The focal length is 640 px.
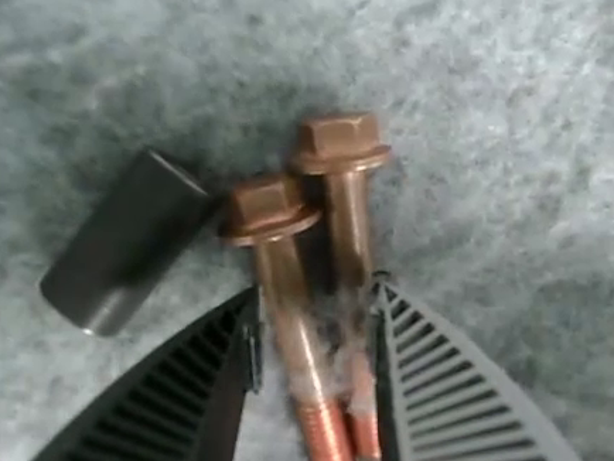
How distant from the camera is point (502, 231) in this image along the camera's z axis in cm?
13.5

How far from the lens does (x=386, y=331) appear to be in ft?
0.359

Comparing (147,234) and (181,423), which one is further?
(147,234)

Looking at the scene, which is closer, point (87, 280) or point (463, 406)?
point (463, 406)

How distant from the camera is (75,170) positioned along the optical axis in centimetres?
12.2

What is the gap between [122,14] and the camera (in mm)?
118

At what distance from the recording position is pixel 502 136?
0.131 m

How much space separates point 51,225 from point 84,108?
24mm

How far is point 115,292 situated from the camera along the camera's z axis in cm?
11.5

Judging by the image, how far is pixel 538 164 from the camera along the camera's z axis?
13.3 centimetres

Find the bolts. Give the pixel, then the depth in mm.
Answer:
(283, 300), 125 mm

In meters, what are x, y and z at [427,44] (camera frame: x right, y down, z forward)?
(0.024, -0.037, 0.126)

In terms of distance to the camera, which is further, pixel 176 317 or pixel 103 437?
pixel 176 317

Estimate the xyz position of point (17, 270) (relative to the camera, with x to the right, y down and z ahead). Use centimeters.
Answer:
(-5.7, 0.8, 12.5)

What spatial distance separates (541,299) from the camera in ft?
0.455

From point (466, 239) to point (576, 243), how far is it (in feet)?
0.079

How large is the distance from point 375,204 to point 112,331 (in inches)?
2.25

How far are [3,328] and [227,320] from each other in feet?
0.154
